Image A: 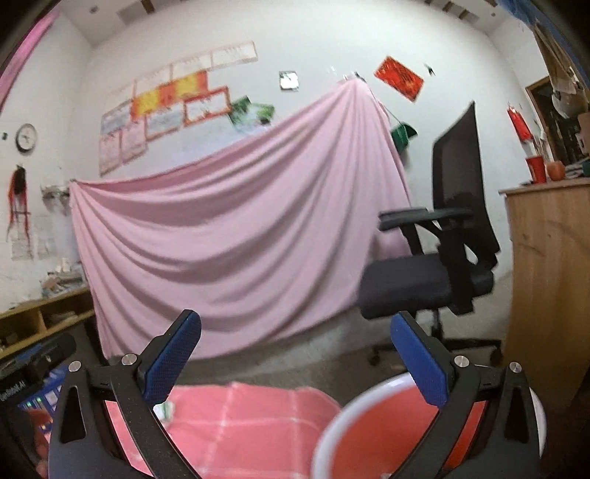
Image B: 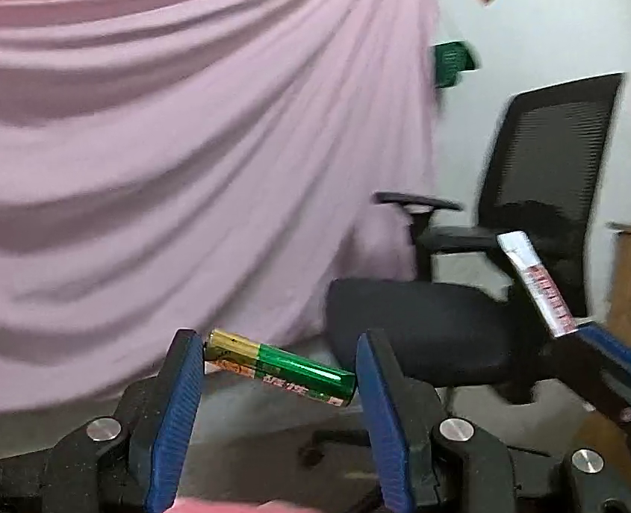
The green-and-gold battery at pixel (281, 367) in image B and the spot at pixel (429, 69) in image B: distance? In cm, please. 120.9 cm.
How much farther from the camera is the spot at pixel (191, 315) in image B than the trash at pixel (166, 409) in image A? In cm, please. 73.2 cm.
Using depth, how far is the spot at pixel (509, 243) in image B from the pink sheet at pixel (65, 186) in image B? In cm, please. 80.1 cm.
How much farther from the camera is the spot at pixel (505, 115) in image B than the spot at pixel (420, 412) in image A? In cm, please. 74.7 cm.
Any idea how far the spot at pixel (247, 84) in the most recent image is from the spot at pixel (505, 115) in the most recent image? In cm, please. 60.6 cm.
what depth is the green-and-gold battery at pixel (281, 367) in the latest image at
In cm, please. 12.5 cm.
